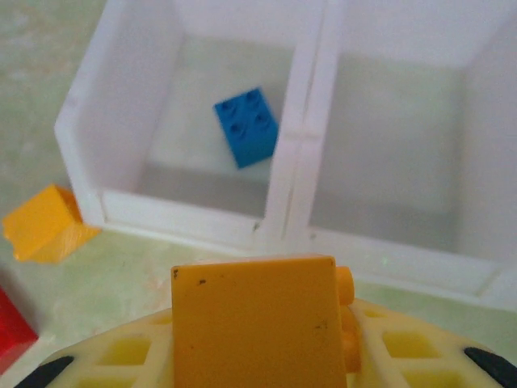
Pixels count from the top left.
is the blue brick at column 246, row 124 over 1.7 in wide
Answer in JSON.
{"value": false}
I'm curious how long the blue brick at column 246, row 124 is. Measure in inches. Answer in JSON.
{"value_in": 1.8}
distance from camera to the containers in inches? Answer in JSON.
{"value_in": 6.3}
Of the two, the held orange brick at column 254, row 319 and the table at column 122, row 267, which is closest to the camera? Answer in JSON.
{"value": "held orange brick"}
